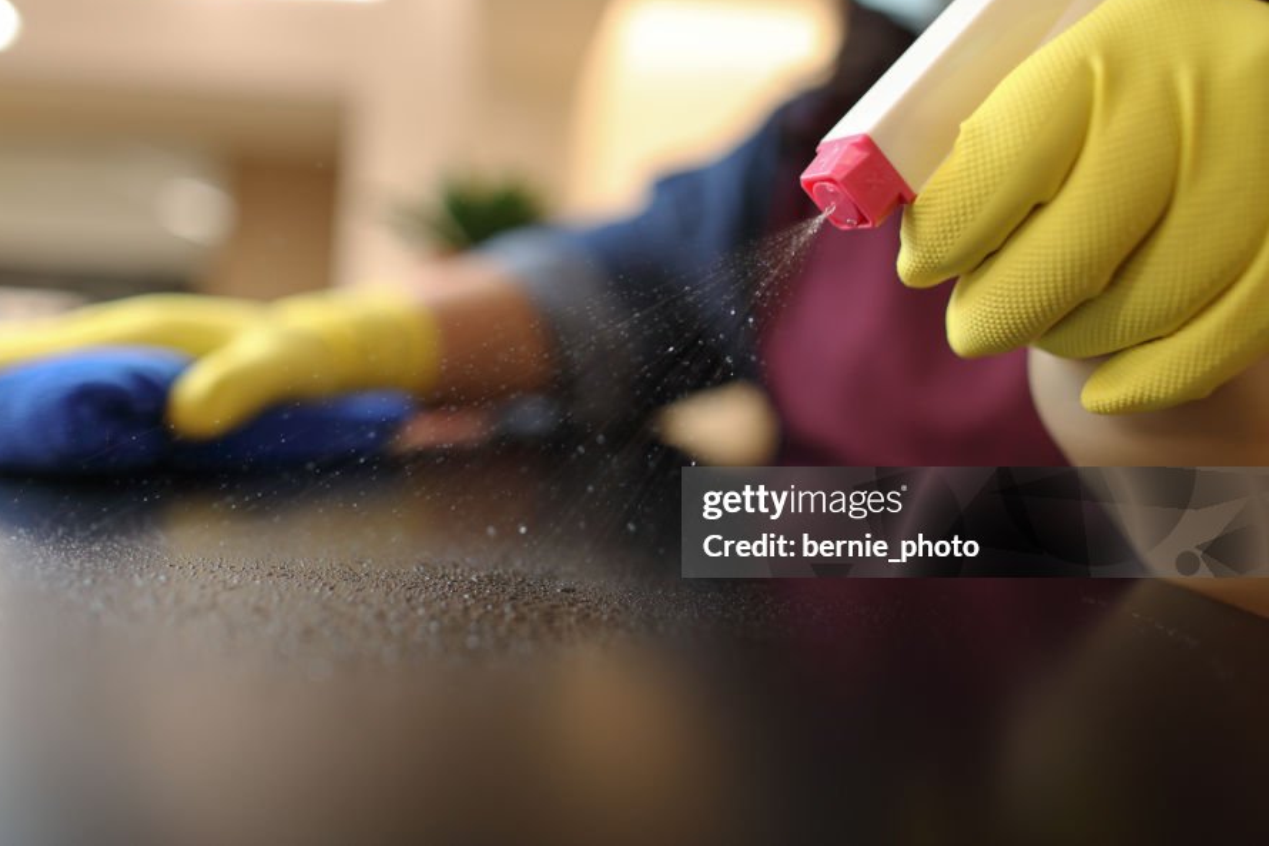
With the gripper opened to 4.8 centimeters, will the spray bottle nozzle near (854,183) fit between the fingers?
[1] Yes
[2] No
[1]
quick check: the yellow rubber glove near (207,334) or the spray bottle nozzle near (854,183) closer to cam?
[1] the yellow rubber glove
[2] the spray bottle nozzle
[2]
